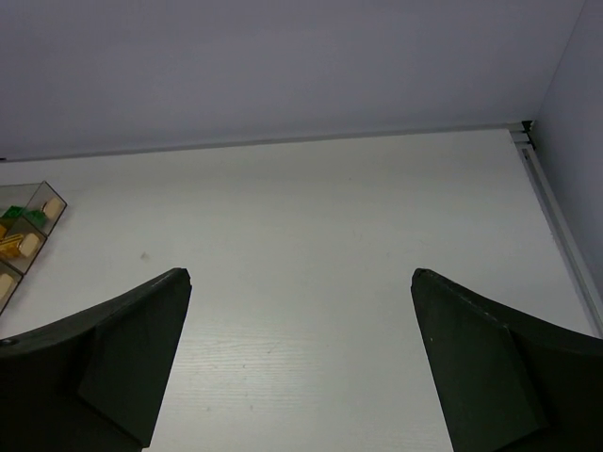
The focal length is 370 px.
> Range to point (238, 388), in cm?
45.1 centimetres, roughly.
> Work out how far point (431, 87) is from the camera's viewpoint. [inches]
Approximately 24.9 inches.
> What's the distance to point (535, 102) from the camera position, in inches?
Estimated at 24.9 inches.
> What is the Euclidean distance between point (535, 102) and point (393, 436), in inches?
I'd say 23.1 inches.
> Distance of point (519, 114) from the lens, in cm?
It's roughly 65.6 centimetres from the lens.
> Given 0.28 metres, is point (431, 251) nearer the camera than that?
no
